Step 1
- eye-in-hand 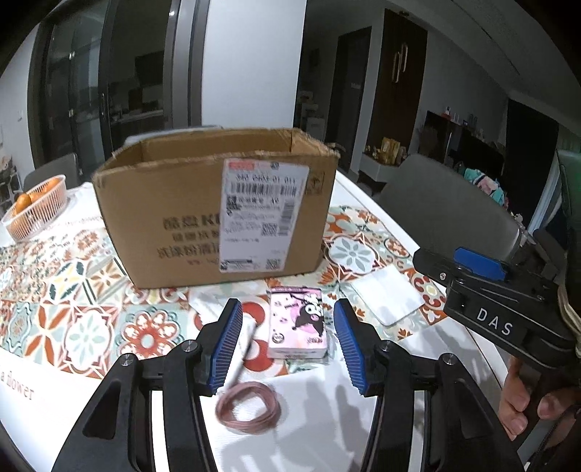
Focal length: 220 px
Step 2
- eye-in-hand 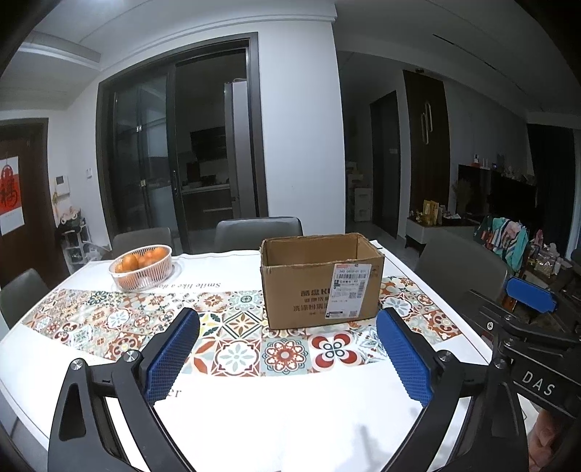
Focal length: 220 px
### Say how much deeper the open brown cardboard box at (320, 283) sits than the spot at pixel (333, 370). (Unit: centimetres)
6.8 centimetres

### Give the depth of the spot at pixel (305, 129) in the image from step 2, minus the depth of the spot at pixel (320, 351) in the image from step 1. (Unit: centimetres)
126.2 centimetres

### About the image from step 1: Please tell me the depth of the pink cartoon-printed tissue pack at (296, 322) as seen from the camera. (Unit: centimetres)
19.4 centimetres

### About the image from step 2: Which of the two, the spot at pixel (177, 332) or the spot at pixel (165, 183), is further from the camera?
the spot at pixel (165, 183)

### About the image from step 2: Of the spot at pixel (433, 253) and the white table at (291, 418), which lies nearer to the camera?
the white table at (291, 418)

